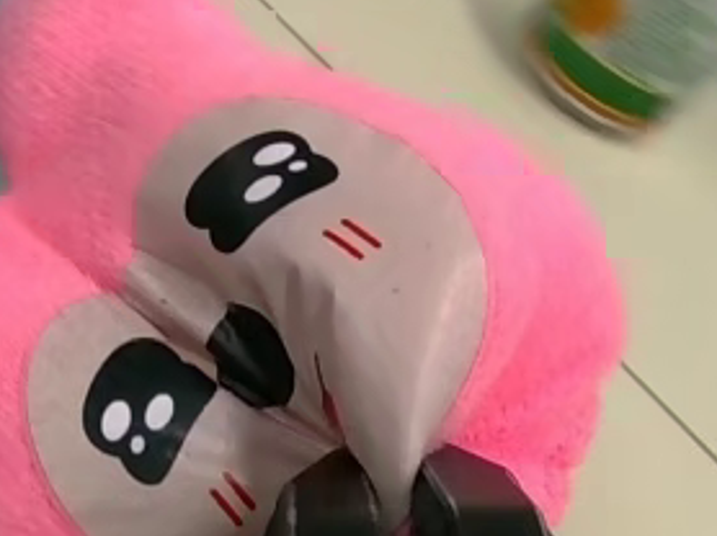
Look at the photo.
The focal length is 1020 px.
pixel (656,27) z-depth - 336 mm
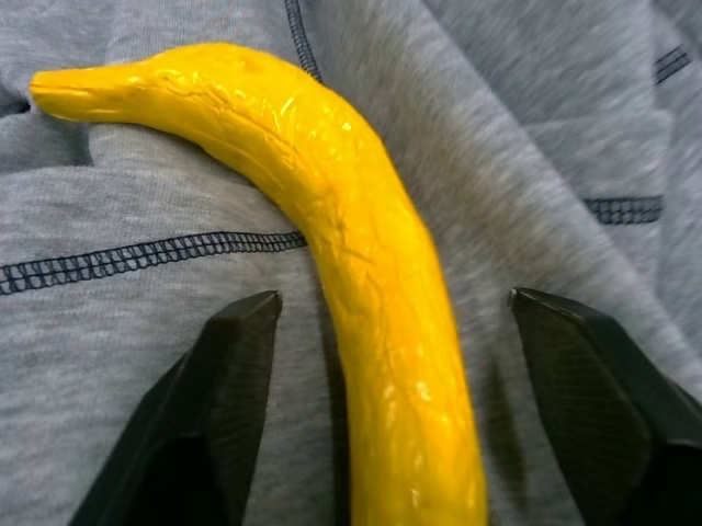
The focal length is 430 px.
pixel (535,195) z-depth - 94 mm
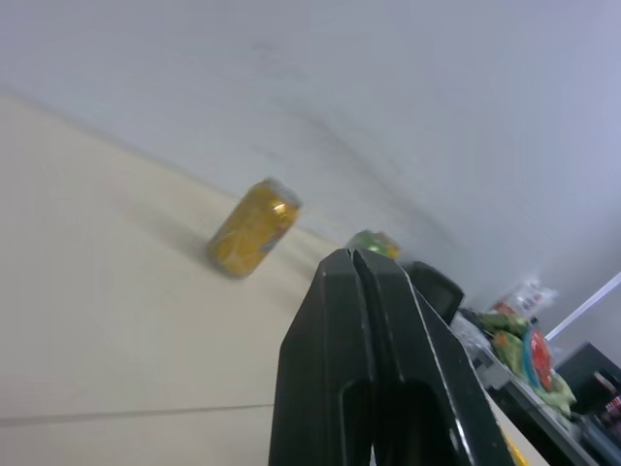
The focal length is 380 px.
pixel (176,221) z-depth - 388 mm
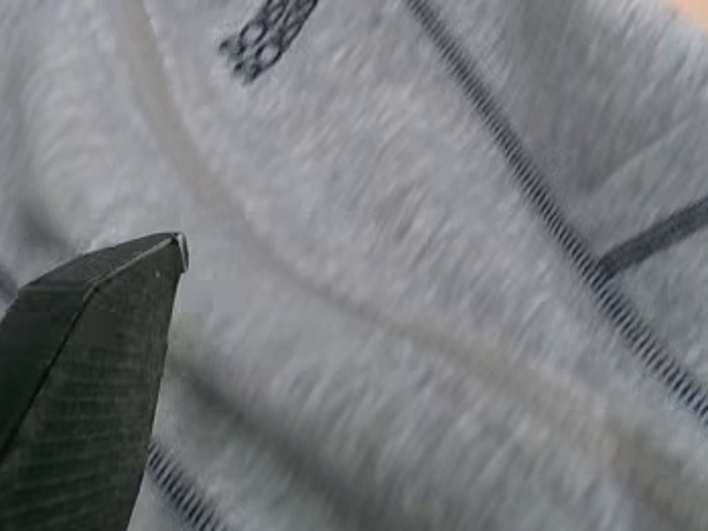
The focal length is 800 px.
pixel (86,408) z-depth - 74 mm
